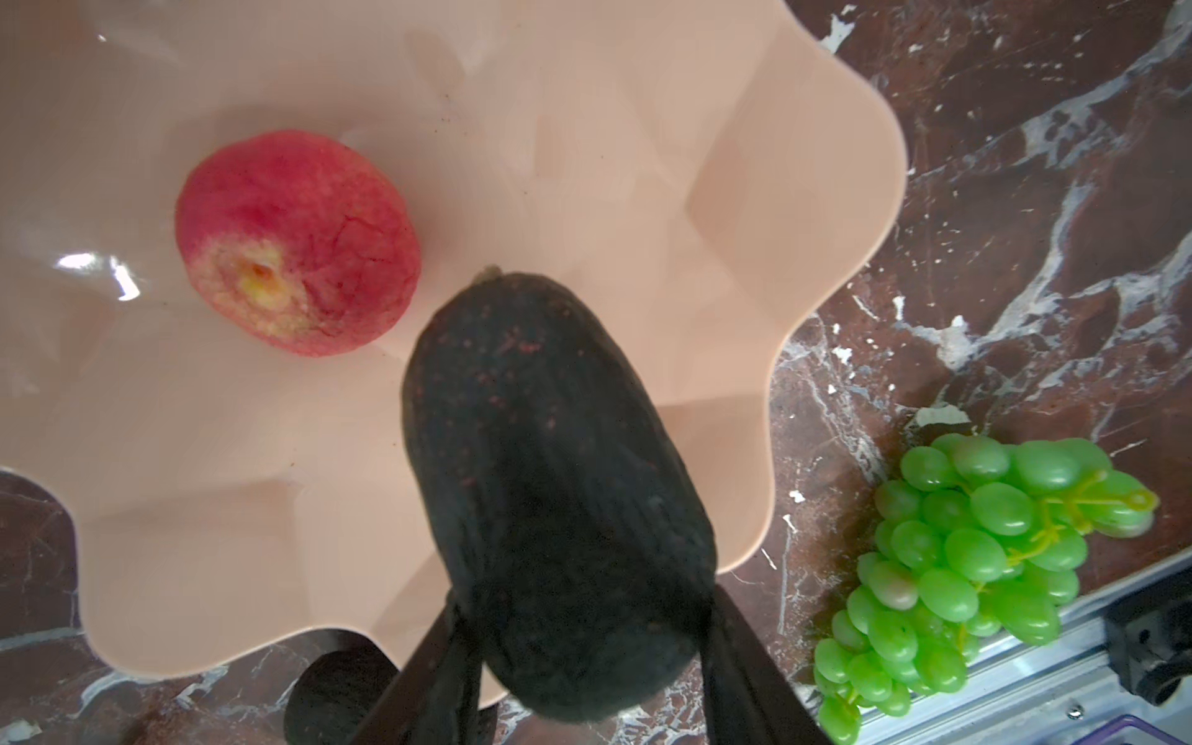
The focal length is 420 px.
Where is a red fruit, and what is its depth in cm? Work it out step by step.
Location: (297, 243)
Edge pixels: (244, 329), (354, 151)
Apparent size = √((354 − 244)² + (329 − 151)²) = 209 px
True size ≈ 5.3 cm
Distance = focal length × true size / apparent size = 420 × 5.3 / 209 = 10.7 cm
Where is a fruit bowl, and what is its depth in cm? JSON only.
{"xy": [677, 213], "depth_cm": 13.4}
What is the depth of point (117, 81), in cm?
11.5
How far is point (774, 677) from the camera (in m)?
0.064
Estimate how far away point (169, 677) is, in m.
0.120
